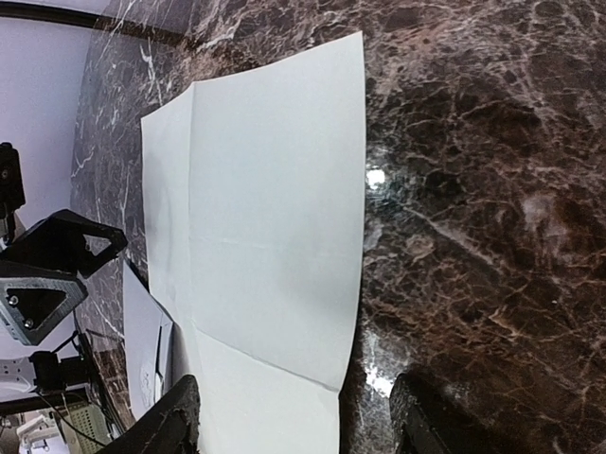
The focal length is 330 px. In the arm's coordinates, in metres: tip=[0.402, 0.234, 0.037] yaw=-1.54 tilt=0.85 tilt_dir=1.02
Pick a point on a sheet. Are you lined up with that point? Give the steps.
Sheet: pixel (256, 155)
Going straight down, the gripper lands at: (341, 367)
Offset right in the picture ≈ -0.044 m
Offset up in the picture ≈ 0.082 m
Picture right, in the arm's axes = (cos(yaw), sin(yaw)) = (cos(-1.54), sin(-1.54)) = (0.031, -1.000)
Picture up, in the arm's axes = (-sin(yaw), cos(yaw)) = (1.000, 0.031)
Move = offset right × picture right + offset up × picture up = -0.044 × (0.031, -1.000) + 0.082 × (1.000, 0.031) = (0.081, 0.047) m
Goal = tip + move = (0.402, 0.234) + (0.081, 0.047) = (0.483, 0.281) m
Length of the move = √(0.081² + 0.047²) = 0.094 m
Lined up (within 0.02 m)? 0.094 ≥ 0.02, so no
